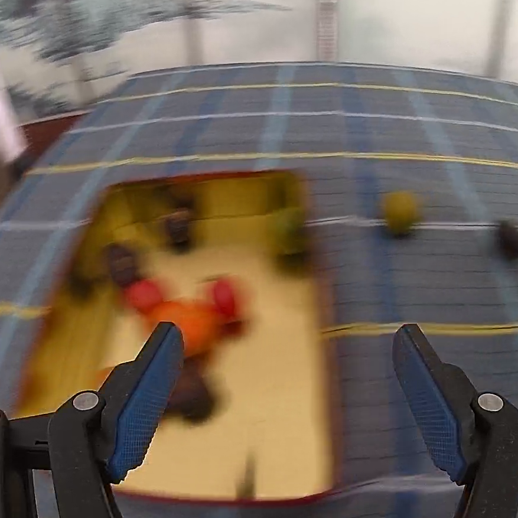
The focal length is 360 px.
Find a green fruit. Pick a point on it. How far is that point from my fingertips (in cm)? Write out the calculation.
Where the fingertips would meet: pixel (284, 327), depth ≈ 13.1 cm
Green fruit: pixel (397, 206), depth ≈ 28.6 cm
Ahead = object depth − fingertip depth = 28.6 − 13.1 = 15.5 cm
Right of the fingertips ≈ 9.1 cm
Down from the fingertips ≈ -5.6 cm
Straight-line distance = √(ahead² + right² + down²) = √(15.5² + 9.1² + (-5.6)²) = 18.8 cm
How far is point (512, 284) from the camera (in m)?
0.255
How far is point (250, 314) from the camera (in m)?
0.253
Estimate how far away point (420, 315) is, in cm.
24.3
